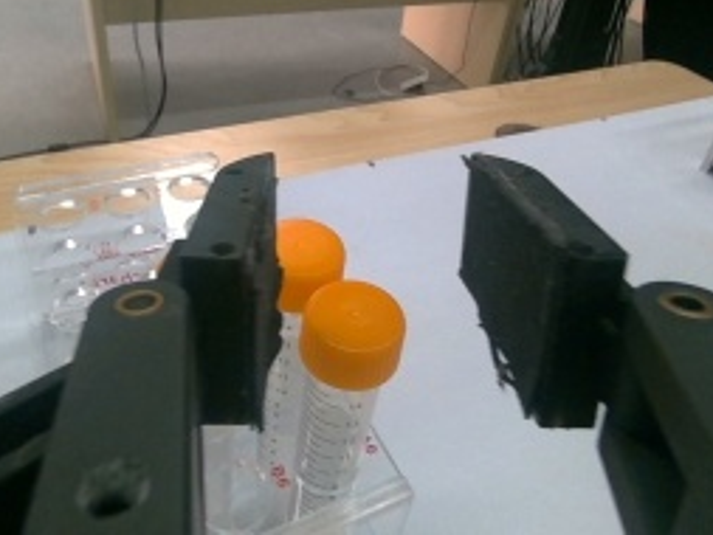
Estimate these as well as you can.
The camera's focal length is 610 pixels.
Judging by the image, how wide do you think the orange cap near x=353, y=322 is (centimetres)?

1.9

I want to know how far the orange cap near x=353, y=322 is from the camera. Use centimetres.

11.7

